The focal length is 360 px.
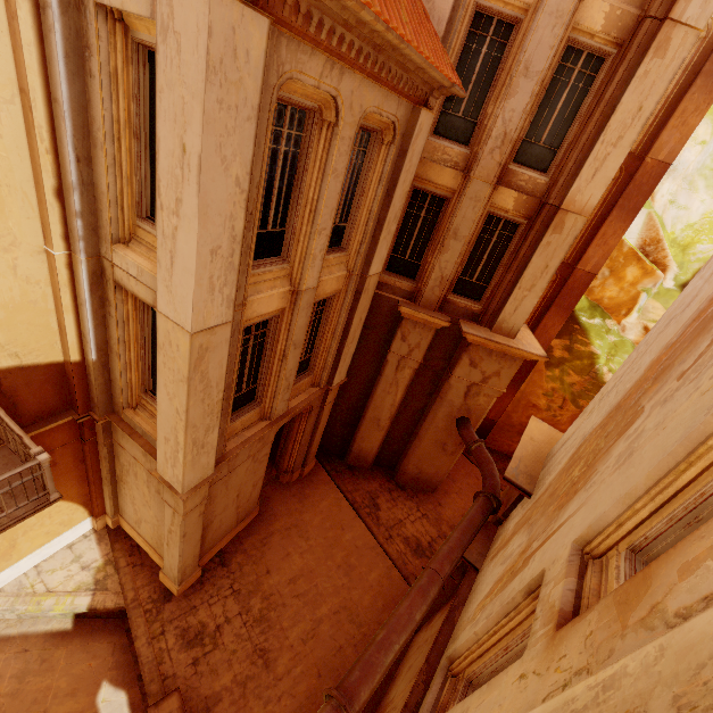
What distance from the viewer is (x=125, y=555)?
10.2 meters

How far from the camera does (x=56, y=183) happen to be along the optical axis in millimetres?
5762

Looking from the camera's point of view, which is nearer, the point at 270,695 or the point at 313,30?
the point at 313,30

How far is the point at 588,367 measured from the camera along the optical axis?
1699cm

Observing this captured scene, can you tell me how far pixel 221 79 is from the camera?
12.8ft

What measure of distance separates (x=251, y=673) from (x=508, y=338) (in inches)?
455

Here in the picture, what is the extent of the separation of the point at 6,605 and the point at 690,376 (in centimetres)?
1435

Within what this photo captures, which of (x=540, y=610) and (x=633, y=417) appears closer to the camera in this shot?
(x=540, y=610)

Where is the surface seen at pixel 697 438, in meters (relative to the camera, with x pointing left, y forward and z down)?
(-3.27, 3.50, 0.78)

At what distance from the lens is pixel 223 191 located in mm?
4623

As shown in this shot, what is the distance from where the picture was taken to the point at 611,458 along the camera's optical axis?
511 cm

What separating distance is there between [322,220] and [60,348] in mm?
5928

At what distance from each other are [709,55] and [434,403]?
513 inches

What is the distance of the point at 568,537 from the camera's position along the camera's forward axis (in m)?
4.78

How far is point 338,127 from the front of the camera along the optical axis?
618 cm

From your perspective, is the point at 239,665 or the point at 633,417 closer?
the point at 633,417

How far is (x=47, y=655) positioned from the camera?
8694 millimetres

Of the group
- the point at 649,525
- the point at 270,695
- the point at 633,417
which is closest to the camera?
the point at 649,525

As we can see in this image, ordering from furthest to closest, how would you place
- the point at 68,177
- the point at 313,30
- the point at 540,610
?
the point at 68,177
the point at 313,30
the point at 540,610

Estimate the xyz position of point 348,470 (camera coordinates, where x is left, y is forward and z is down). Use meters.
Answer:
(0.34, 15.09, 4.72)

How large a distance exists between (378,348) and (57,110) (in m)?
9.66

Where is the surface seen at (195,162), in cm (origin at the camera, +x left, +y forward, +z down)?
(188, 422, -226)

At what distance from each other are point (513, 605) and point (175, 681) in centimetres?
825
